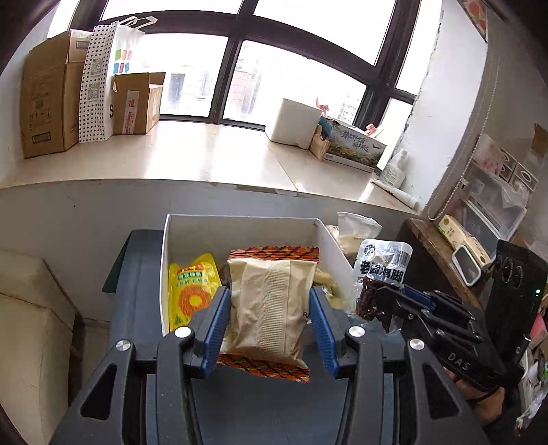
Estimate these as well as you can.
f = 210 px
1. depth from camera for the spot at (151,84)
approx. 0.557 metres
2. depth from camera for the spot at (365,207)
approx. 0.557 metres
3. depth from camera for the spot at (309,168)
approx. 0.621 metres
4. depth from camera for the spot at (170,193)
approx. 0.388 metres
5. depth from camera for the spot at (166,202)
approx. 0.398 metres
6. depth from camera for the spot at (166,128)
approx. 0.607 metres
